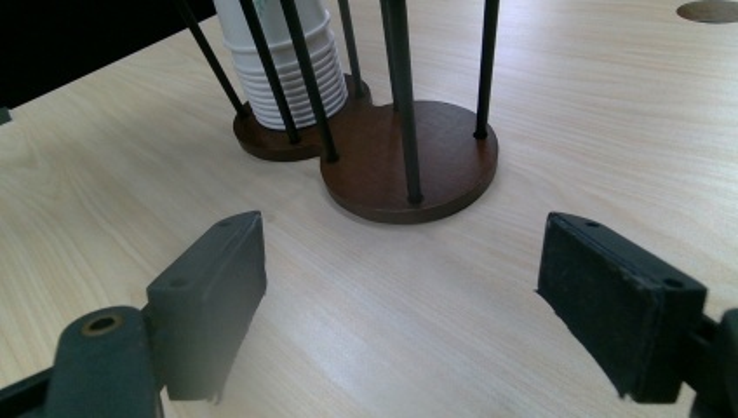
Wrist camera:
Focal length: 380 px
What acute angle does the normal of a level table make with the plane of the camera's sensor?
45 deg
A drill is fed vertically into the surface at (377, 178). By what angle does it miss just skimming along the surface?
89 deg
